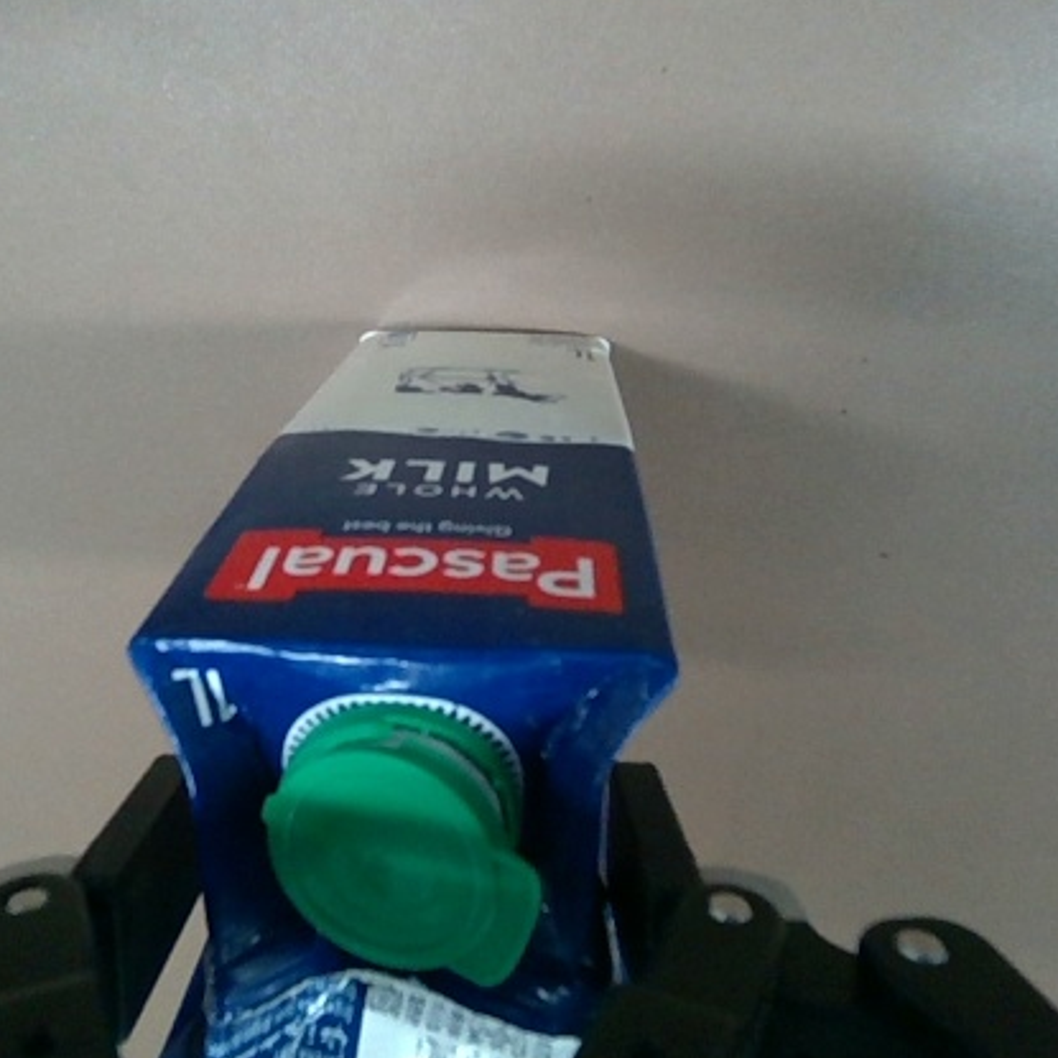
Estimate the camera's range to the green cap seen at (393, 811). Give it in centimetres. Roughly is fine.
About 12 cm.
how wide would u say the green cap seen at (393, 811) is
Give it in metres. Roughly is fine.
About 0.03 m.
